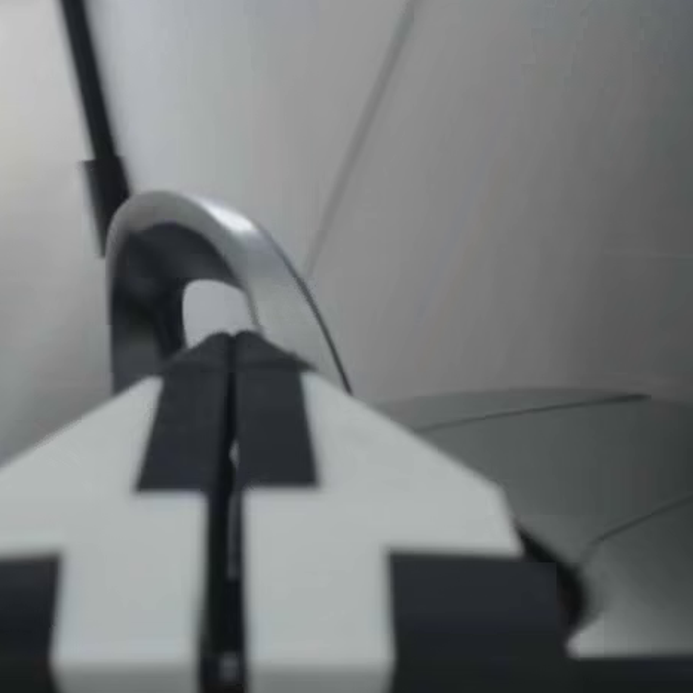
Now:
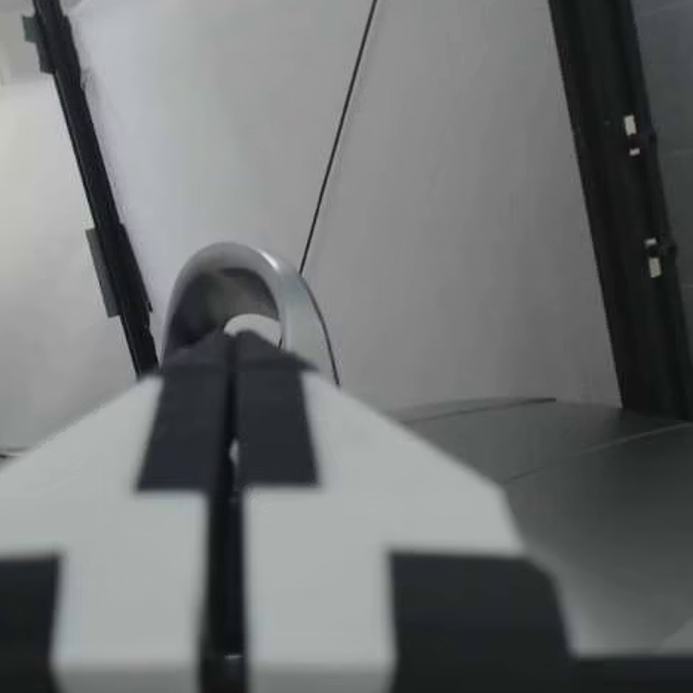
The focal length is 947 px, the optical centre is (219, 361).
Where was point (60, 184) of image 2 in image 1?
[50, 108]
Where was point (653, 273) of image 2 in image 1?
out of view
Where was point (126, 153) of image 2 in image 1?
[127, 76]
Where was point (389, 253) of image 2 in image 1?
[437, 206]
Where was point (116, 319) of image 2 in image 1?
[105, 262]
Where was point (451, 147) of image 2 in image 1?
[532, 82]
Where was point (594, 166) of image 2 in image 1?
out of view
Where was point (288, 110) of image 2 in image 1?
[324, 31]
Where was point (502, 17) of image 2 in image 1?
out of view
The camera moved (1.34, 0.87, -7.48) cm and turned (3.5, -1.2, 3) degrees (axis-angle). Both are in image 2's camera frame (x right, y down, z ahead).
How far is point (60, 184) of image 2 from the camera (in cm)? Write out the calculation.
Match in image 1: (50, 108)
Lens distortion: small
Corrected for the turn = (50, 108) rotated by (-3.5, 1.2, -3) degrees = (61, 178)
Shift in y = 178 - 184 = -6 px, too small to triangulate
Depth: about 85.5 cm
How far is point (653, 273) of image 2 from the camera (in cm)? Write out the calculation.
Match in image 1: out of view, so can't triangulate
Depth: about 34.2 cm
